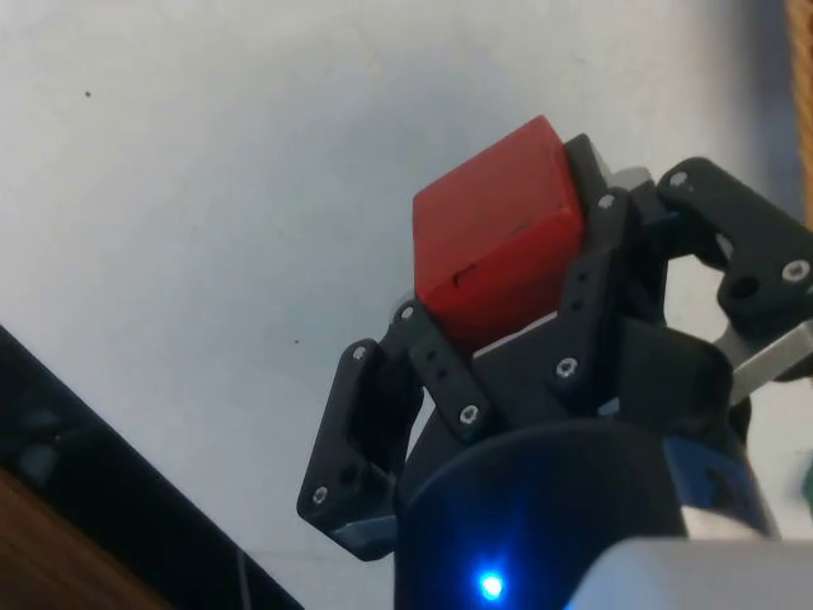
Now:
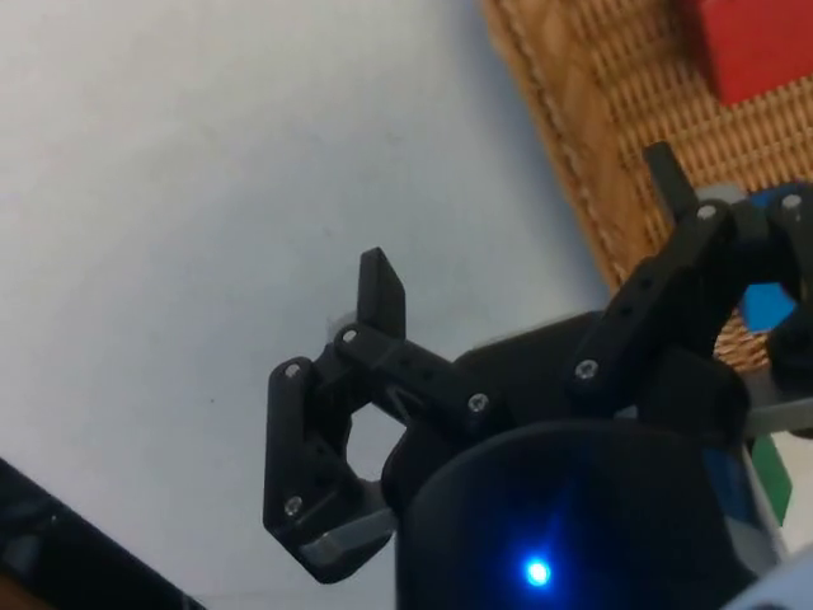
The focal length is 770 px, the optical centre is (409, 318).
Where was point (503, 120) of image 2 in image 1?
[712, 60]
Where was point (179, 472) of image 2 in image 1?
[248, 415]
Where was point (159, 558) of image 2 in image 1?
[209, 500]
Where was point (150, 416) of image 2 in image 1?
[228, 353]
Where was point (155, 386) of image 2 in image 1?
[239, 323]
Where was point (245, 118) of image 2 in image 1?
[404, 26]
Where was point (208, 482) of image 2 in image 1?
[277, 429]
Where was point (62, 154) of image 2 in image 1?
[182, 46]
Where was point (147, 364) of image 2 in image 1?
[236, 297]
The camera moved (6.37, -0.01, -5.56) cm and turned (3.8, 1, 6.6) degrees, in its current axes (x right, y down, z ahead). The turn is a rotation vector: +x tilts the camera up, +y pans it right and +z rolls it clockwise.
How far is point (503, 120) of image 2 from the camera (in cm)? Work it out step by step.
Match in image 1: (712, 60)
Lens distortion: small
Without the rotation = (712, 60) rotated by (-3.8, -1, -6.6) degrees = (663, 86)
Parallax in x = 663 - 503 = 160 px
Pixels from centre = 663 - 409 = 254 px
Depth = (focal length · move right - pixels from centre · move ahead) / parallax = (770 · 6.37 - 254 · (-5.56)) / 160 = (4904.9 - (-1412.24)) / 160 = 6317.14 / 160 = 39.5 cm
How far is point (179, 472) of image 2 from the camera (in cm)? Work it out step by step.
Match in image 1: (248, 415)
Lens distortion: small
Without the rotation = (248, 415) rotated by (-3.8, -1, -6.6) degrees = (247, 487)
Parallax in x = 247 - 179 = 68 px
Pixels from centre = 247 - 409 = -162 px
Depth = (focal length · move right - pixels from centre · move ahead) / parallax = (770 · 6.37 - (-162) · (-5.56)) / 68 = (4904.9 - 900.72) / 68 = 4004.18 / 68 = 58.9 cm
